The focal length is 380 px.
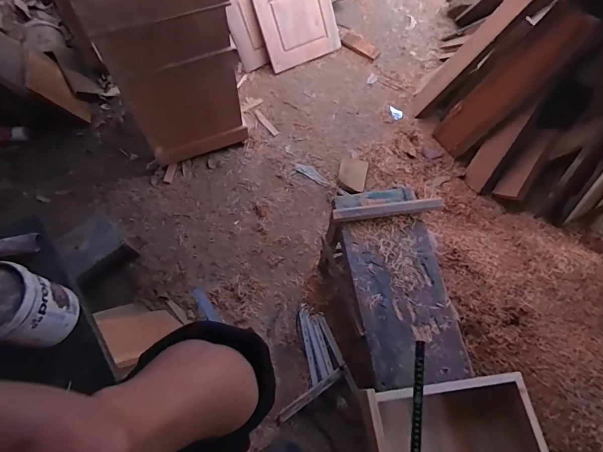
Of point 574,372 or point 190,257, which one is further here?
point 190,257

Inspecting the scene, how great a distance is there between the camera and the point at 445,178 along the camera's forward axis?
70.32 inches

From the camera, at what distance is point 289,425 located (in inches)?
55.92

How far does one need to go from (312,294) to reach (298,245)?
22.9 cm

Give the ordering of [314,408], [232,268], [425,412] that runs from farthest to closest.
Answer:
[232,268] → [314,408] → [425,412]

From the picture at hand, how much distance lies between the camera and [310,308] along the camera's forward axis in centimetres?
159.2

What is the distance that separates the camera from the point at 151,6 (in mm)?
1099

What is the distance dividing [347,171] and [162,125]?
0.87 meters

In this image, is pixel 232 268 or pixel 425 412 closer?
pixel 425 412

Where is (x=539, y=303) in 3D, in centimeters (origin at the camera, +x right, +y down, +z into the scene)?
(78.9, 25.7, 127.1)

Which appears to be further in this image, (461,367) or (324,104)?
(324,104)

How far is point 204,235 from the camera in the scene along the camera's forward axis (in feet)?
5.70

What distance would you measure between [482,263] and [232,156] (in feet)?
4.06

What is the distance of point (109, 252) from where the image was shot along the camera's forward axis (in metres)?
1.52

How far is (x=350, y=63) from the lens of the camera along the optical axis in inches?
85.60

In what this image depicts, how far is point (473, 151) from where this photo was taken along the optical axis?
1.75 m

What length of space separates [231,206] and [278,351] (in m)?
0.69

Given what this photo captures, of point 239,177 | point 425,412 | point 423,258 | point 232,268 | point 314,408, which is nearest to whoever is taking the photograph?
point 425,412

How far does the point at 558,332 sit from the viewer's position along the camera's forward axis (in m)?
1.22

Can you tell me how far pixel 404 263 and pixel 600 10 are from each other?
1116mm

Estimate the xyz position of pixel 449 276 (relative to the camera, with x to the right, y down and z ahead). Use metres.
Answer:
(0.562, 0.192, 1.450)

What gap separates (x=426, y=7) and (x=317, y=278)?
193.8cm

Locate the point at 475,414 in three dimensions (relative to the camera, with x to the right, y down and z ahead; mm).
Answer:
(426, 464, 939)
